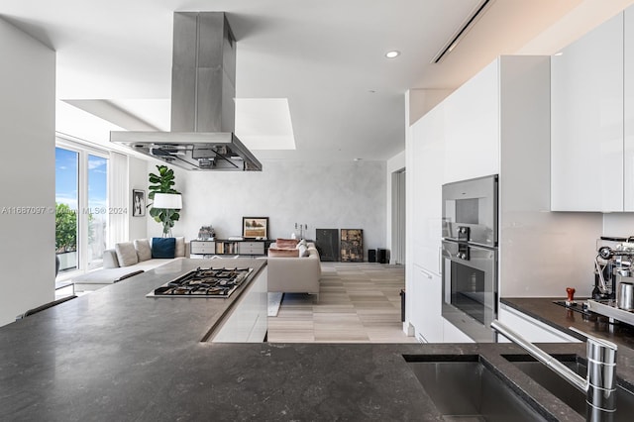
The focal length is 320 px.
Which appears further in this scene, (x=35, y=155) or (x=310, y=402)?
(x=35, y=155)

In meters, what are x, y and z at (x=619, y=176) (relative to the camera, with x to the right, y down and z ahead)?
(1.33, -0.15, 1.41)

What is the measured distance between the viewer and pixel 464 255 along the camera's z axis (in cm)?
219

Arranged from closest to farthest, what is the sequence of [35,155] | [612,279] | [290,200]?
[612,279] → [35,155] → [290,200]

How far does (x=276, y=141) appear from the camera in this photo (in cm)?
714

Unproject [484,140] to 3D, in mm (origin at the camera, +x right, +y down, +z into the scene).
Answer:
(1017, -429, 1946)

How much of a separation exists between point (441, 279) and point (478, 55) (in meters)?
1.89

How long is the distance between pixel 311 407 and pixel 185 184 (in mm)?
8454

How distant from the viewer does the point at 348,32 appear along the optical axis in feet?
7.38

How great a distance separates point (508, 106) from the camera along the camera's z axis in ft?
5.90

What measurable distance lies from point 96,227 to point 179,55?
6.08 metres

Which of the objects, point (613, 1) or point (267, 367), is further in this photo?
point (613, 1)

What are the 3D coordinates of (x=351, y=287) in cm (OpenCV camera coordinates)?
(60, 136, 568)

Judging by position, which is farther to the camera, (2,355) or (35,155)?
(35,155)

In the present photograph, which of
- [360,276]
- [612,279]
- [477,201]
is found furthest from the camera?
[360,276]

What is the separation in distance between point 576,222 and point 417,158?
4.99 ft

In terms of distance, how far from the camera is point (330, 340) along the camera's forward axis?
133 inches

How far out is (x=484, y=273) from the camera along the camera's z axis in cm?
196

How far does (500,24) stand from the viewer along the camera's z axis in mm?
2248

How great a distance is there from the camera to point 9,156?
228 centimetres

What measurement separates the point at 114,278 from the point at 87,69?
3.03 metres

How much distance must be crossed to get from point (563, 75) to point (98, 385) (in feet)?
7.94

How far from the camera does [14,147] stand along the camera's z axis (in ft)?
7.57
